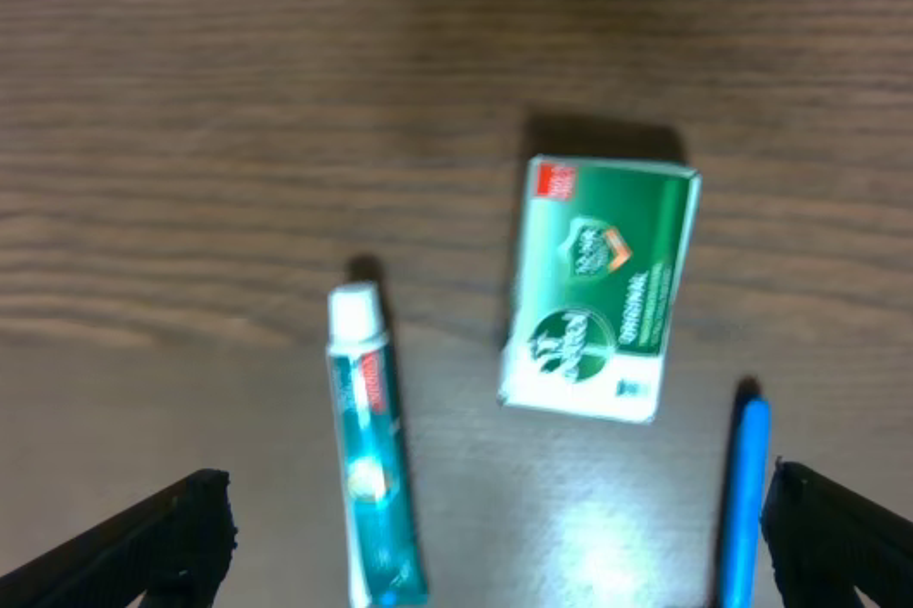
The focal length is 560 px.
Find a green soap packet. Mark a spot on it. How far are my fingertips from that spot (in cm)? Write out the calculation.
Where the fingertips would meet: at (481, 496), depth ≈ 9.5 cm
Green soap packet: at (610, 209), depth ≈ 18.2 cm
Ahead = object depth − fingertip depth = 18.2 − 9.5 = 8.7 cm
Right of the fingertips ≈ 4.1 cm
Down from the fingertips ≈ -6.3 cm
Total distance = √(ahead² + right² + down²) = √(8.7² + 4.1² + (-6.3)²) = 11.5 cm
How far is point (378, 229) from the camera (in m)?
0.218
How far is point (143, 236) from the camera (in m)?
0.227
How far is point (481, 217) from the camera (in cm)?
21.4
